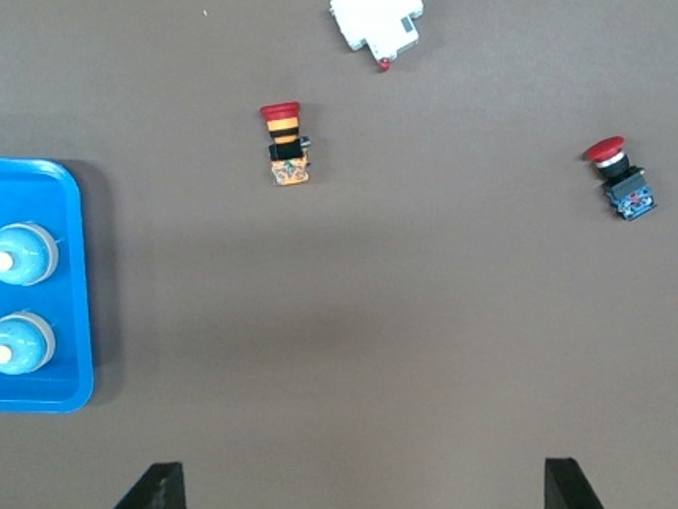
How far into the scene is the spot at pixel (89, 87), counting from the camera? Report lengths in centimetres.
I'd say 63.2 centimetres.
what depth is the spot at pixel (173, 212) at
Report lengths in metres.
Maybe 0.646 metres.
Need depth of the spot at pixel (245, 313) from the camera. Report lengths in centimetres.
Maybe 65.8 centimetres.
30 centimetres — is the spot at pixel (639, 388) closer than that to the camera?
no
